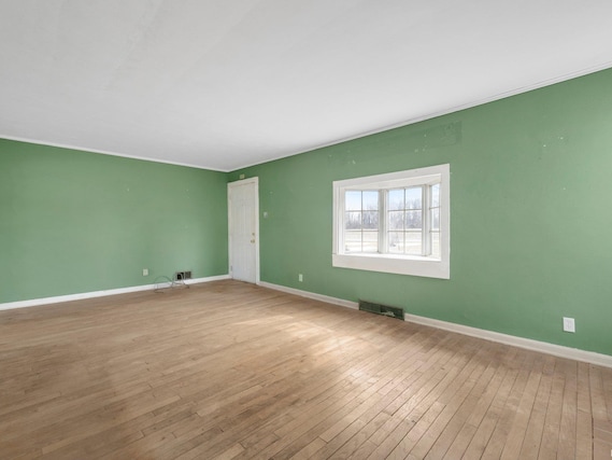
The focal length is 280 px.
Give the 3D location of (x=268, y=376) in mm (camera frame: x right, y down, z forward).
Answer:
(-320, 1213, 2348)

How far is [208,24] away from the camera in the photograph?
1.80 m

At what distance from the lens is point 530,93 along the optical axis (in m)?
2.91

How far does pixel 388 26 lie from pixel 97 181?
5.12 meters

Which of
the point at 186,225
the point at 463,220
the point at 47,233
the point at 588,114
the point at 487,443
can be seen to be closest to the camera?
the point at 487,443

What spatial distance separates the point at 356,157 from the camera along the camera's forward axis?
4.31 meters

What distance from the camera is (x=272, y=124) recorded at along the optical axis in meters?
3.68

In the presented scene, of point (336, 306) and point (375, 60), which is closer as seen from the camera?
point (375, 60)

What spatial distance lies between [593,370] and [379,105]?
3.10m

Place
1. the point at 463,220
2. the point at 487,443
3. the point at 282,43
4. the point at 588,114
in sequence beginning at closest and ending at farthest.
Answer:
the point at 487,443 < the point at 282,43 < the point at 588,114 < the point at 463,220

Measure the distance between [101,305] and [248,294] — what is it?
2.30 meters

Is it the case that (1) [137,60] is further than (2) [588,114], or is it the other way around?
(2) [588,114]

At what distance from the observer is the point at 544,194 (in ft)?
9.36

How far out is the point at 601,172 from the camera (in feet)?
8.53

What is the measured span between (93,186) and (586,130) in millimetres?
6529

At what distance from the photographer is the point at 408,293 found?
3.80 metres

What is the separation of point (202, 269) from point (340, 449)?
17.3 feet

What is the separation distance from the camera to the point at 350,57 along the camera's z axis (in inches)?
88.1

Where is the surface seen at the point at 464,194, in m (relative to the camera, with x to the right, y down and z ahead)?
(1.78, -0.40, 3.34)

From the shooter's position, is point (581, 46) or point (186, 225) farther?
point (186, 225)

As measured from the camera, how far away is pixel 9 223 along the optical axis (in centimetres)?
402

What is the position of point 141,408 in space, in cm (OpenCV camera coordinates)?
(-113, 122, 189)

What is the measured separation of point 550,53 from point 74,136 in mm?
5599
